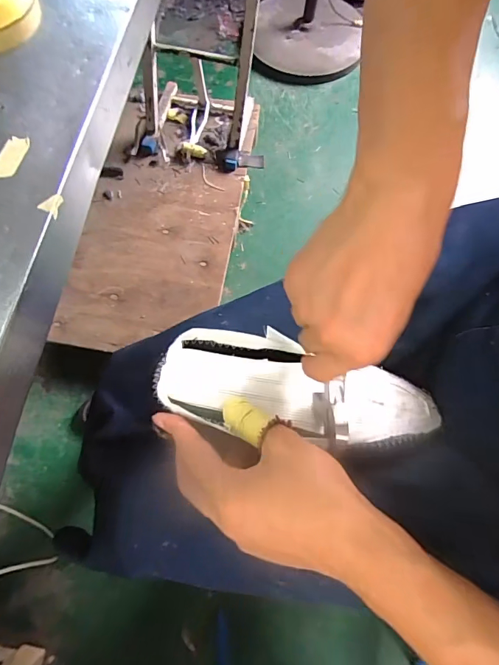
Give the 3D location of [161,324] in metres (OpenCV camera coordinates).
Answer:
(-0.201, -0.022, 0.921)

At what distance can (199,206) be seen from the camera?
1020 mm

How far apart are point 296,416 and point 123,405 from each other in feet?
0.612

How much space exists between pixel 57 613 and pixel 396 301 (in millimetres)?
976

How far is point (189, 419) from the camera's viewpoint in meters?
0.335

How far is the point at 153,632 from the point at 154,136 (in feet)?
3.799

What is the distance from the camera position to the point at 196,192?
1032 mm

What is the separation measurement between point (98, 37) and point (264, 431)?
40.1cm

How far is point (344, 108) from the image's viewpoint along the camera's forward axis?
1.282 meters

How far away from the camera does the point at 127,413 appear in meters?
0.422

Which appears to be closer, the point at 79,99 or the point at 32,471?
the point at 79,99

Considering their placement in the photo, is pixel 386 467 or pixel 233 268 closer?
pixel 386 467

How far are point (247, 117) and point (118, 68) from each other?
0.832m

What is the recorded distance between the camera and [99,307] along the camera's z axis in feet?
3.061

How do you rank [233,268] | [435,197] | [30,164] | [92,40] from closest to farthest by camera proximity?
[435,197] → [30,164] → [92,40] → [233,268]

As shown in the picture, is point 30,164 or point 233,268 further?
point 233,268

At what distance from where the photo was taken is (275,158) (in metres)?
1.220

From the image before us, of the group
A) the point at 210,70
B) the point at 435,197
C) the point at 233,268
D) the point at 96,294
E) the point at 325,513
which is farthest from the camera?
the point at 210,70

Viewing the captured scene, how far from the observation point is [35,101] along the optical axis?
1.131ft

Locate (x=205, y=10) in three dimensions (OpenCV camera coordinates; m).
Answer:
(-0.171, -1.253, 1.459)

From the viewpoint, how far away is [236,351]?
1.272 ft

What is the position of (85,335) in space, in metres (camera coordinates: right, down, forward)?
(-0.370, 0.001, 0.912)

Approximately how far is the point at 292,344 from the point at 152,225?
0.743 meters
